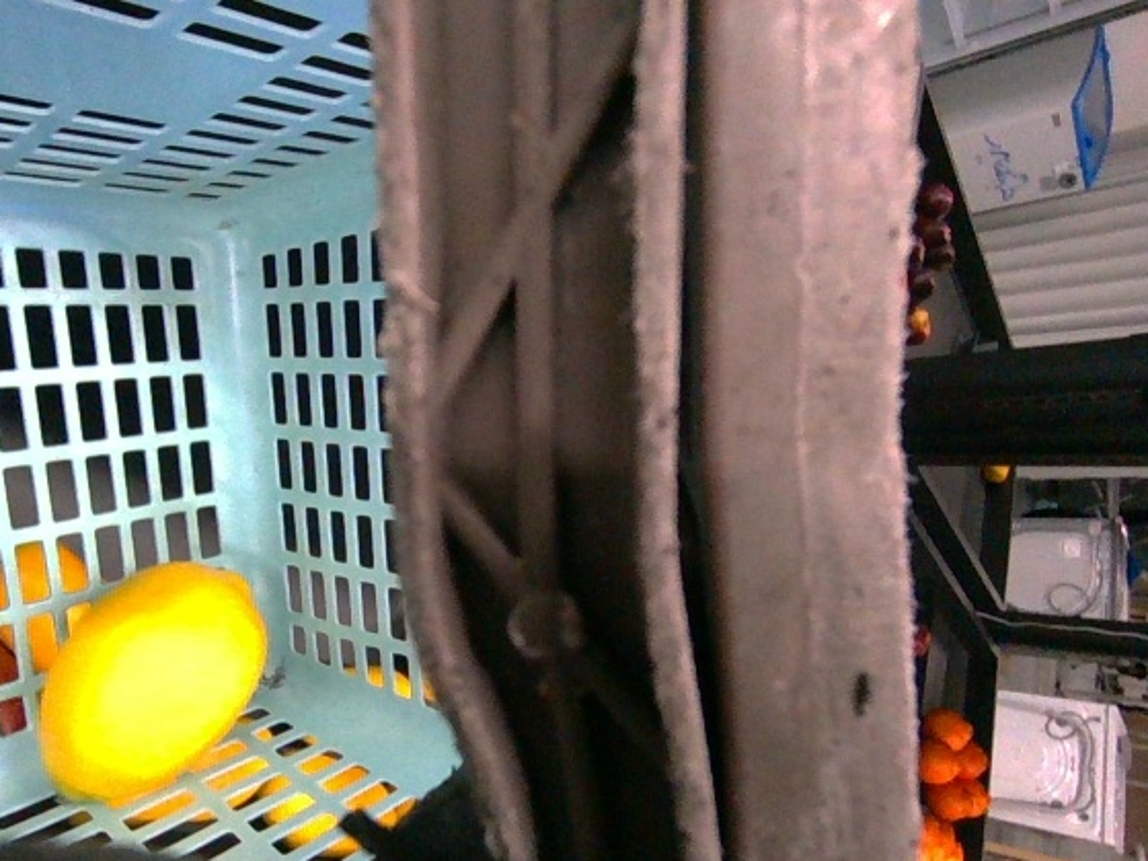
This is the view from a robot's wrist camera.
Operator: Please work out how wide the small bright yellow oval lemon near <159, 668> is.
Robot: Just about 9.0 cm.
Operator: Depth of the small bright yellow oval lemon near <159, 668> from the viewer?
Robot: It's roughly 29.2 cm from the lens.
